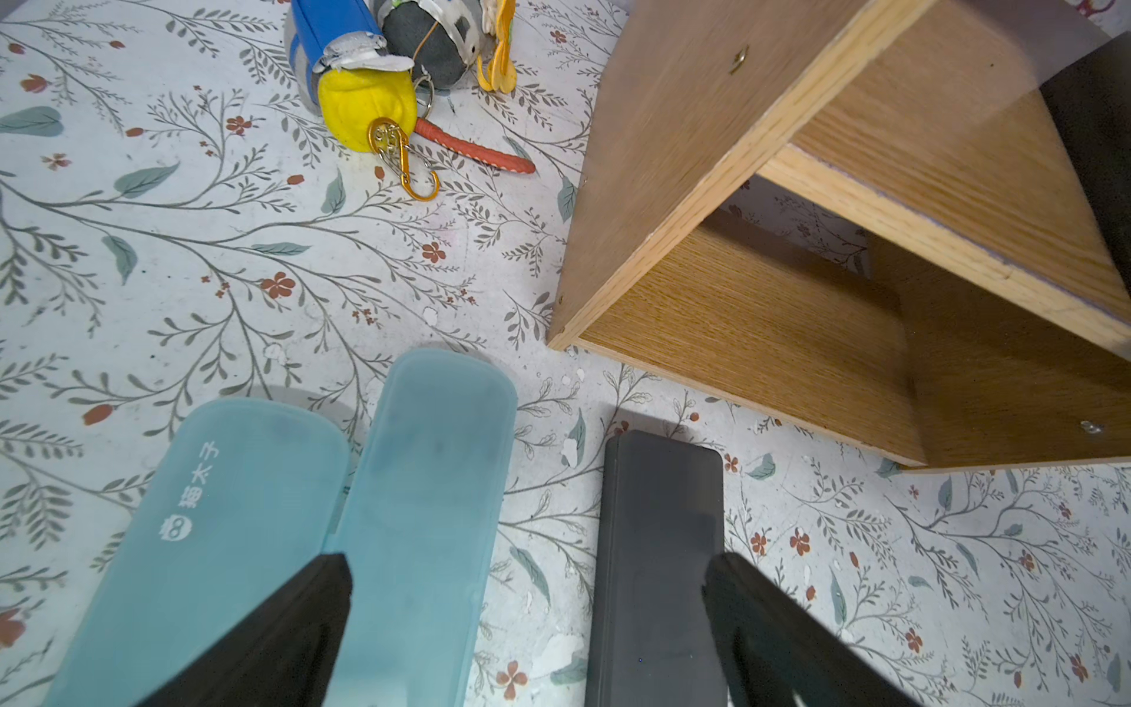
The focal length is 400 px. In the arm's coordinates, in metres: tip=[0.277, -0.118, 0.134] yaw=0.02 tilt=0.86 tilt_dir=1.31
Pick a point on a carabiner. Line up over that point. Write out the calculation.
Carabiner: at (390, 141)
Where the gripper would land: (468, 538)
Gap right in the image ≈ -0.062 m
Gap up in the image ≈ 0.210 m
Image right, in the arm's axes = (cos(yaw), sin(yaw)) = (cos(0.02), sin(0.02)) = (1.000, 0.020)
Image up, in the arm's axes = (-sin(yaw), cos(yaw)) = (-0.020, 1.000)
Move = gap right × image right + gap up × image up = -0.062 × (1.000, 0.020) + 0.210 × (-0.020, 1.000) = (-0.066, 0.209) m
Goal = tip + move = (0.277, -0.118) + (-0.066, 0.209) = (0.211, 0.091) m
Distance to move = √((-0.066)² + 0.209²) = 0.219 m
Already lined up (within 0.02 m)? 0.219 ≥ 0.02, so no
